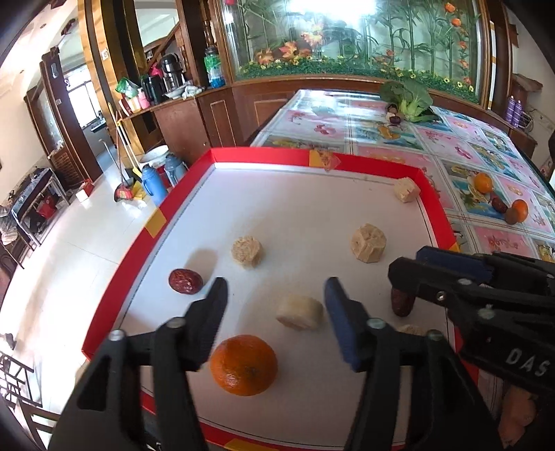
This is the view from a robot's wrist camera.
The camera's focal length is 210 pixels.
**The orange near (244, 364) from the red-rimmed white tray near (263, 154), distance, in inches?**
Looks like 8.3 inches.

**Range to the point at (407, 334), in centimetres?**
6.5 centimetres.

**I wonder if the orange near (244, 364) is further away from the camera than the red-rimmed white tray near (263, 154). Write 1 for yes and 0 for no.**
0

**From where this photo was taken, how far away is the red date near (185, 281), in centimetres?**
About 13.4 centimetres from the camera.

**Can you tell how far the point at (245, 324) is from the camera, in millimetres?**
Estimated at 126 millimetres.

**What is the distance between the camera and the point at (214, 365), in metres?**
Roughly 0.086 metres from the viewpoint.

